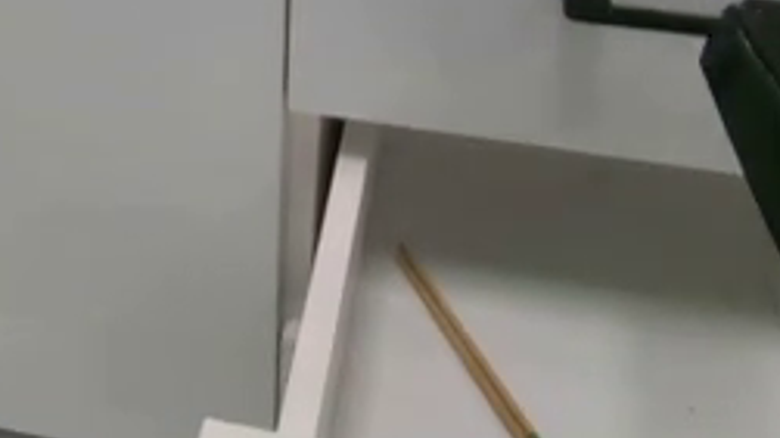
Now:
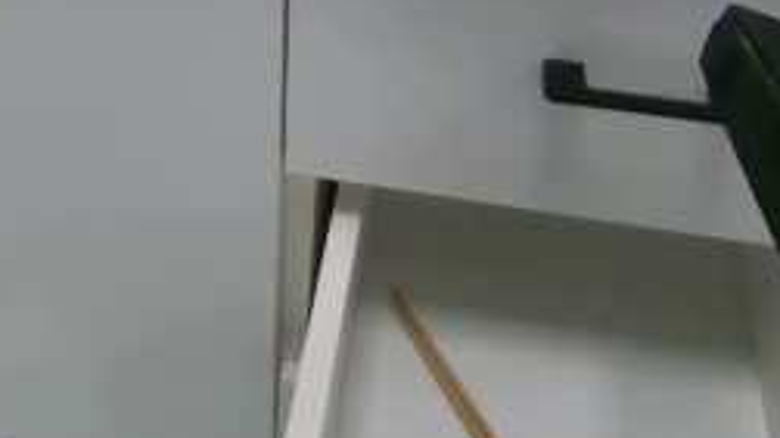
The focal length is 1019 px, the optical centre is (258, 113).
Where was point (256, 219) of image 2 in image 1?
[257, 161]
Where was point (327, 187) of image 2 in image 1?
[333, 127]
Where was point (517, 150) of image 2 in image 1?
[536, 78]
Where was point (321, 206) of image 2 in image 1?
[326, 148]
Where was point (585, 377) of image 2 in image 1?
[603, 334]
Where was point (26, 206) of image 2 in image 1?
[15, 151]
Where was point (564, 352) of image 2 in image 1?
[580, 309]
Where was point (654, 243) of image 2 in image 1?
[673, 199]
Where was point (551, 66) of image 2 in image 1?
out of view
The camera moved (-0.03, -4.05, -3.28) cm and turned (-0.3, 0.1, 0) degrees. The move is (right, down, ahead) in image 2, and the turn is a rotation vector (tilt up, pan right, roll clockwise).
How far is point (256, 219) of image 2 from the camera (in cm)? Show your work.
Match in image 1: (257, 161)
Lens distortion: small
Corrected for the turn = (257, 161) rotated by (0.3, -0.1, 0) degrees = (255, 156)
Disparity in y = 156 - 219 = -63 px
Pixels from centre = 156 - 113 = 43 px
Depth = (focal length * move down - pixels from centre * move ahead) / disparity = (1019 * (-4.05) - 43 * (-3.28)) / (-63) = (-4126.95 - (-141.04)) / (-63) = -3985.91 / (-63) = 63.3 cm
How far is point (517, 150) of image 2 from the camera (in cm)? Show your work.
Match in image 1: (536, 78)
Lens distortion: small
Corrected for the turn = (536, 78) rotated by (0.3, -0.1, 0) degrees = (534, 73)
Disparity in y = 73 - 150 = -77 px
Pixels from centre = 73 - 113 = -40 px
Depth = (focal length * move down - pixels from centre * move ahead) / disparity = (1019 * (-4.05) - (-40) * (-3.28)) / (-77) = (-4126.95 - 131.2) / (-77) = -4258.15 / (-77) = 55.3 cm
